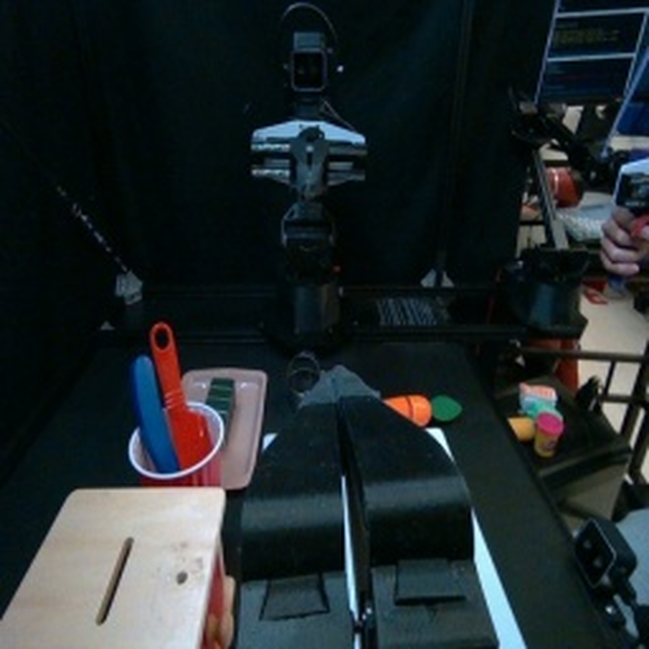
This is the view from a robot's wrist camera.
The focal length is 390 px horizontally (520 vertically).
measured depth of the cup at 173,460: 17.1 inches
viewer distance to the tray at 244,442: 22.3 inches
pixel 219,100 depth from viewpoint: 31.0 inches
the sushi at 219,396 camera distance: 23.8 inches
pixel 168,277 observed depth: 36.4 inches
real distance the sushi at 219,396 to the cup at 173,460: 6.9 inches
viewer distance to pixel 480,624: 2.6 inches
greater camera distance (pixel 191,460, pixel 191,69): Pixel 191,69
